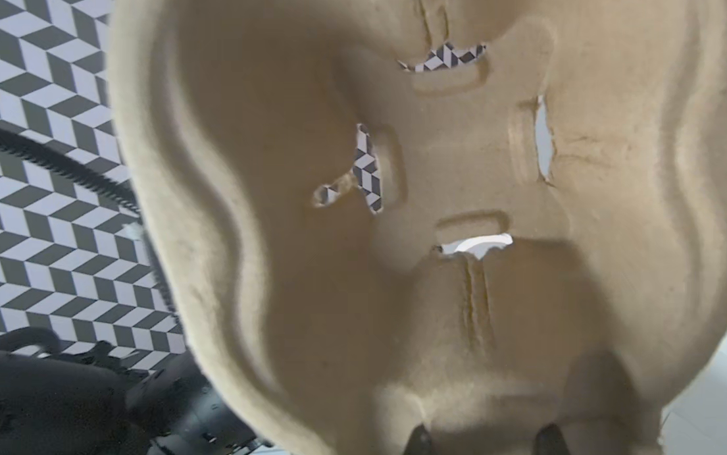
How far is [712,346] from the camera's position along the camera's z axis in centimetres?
6.9

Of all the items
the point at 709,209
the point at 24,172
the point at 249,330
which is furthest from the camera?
the point at 24,172

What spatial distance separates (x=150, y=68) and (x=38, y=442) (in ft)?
0.683

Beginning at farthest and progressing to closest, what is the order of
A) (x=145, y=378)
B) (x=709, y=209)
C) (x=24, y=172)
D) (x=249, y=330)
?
(x=24, y=172) → (x=145, y=378) → (x=249, y=330) → (x=709, y=209)

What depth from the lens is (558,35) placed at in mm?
78

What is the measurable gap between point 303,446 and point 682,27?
9.3 cm

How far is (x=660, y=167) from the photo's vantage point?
0.213 ft

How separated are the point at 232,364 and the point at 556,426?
2.33 inches

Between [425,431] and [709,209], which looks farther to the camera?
[425,431]

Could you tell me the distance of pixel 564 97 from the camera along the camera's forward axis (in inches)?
3.33

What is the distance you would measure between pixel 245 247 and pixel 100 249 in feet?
2.157

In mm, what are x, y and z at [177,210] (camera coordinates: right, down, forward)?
(-27, -3, 74)

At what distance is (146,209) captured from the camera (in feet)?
0.246

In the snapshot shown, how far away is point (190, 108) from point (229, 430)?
22.1cm

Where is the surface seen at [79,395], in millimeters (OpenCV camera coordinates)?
(-123, 69, 235)

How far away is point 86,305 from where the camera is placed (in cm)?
67.8

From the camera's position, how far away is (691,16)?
5.5 cm

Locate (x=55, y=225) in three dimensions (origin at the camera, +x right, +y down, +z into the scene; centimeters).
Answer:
(-36.1, -0.6, 62.3)

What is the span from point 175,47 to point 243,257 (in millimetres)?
32

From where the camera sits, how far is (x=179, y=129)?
0.231 feet

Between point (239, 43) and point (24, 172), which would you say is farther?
point (24, 172)

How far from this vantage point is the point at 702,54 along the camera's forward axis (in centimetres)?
5.6
